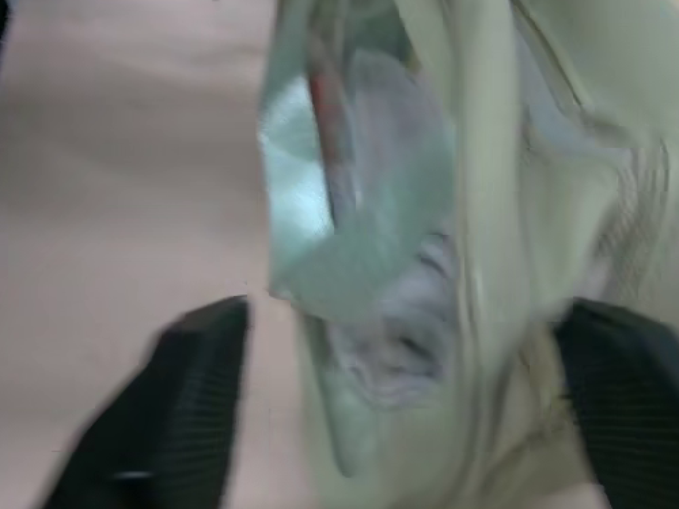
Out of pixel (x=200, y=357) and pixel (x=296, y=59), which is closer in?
It's pixel (x=200, y=357).
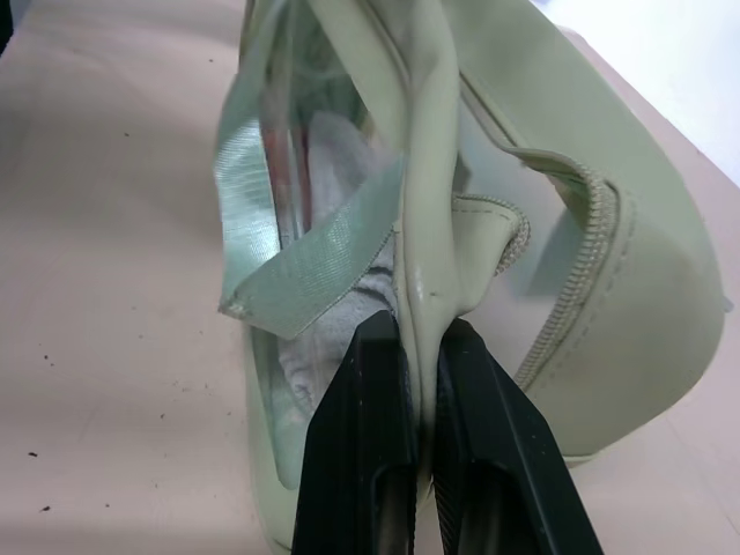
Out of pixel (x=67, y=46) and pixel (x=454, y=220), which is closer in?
It's pixel (x=454, y=220).
